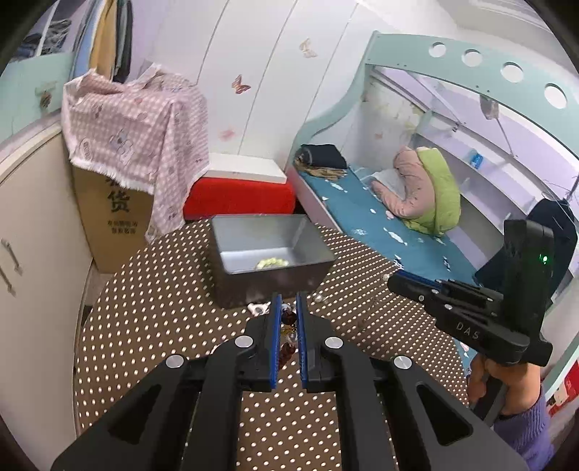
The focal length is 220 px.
Q1. Of the spot at (x=132, y=173) and the spot at (x=360, y=140), which one is farther from the camera? Reply in plain English.
A1. The spot at (x=360, y=140), by depth.

Q2. is the spot at (x=432, y=199) nearer to camera compared to the spot at (x=329, y=145)
A2. Yes.

Q3. Tell me whether the spot at (x=471, y=270) is closer to the camera than the spot at (x=277, y=301).
A3. No.

Q4. What distance is the spot at (x=208, y=214) from the camera at? Reply in plain English.
A4. It's about 132 centimeters away.

Q5. In three-dimensional space, how far apart are the spot at (x=360, y=140) and the spot at (x=208, y=214)? Reply in plain English.
A5. About 136 centimeters.

Q6. Distance from the spot at (x=277, y=301) to the spot at (x=471, y=270)? Reply in plain English.
A6. Around 182 centimeters.

